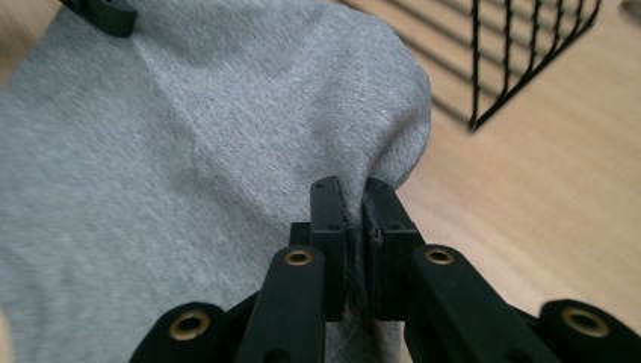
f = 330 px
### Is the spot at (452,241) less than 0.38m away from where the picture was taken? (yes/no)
yes

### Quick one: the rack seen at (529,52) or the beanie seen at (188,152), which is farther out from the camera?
The rack is deeper.

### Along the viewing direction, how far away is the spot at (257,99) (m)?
The camera is 0.173m from the spot at (257,99).

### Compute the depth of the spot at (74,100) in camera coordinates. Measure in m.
Close to 0.174m.

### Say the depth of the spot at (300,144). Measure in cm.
Depth: 14.9cm.

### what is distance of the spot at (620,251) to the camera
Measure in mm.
Somewhere near 159mm.

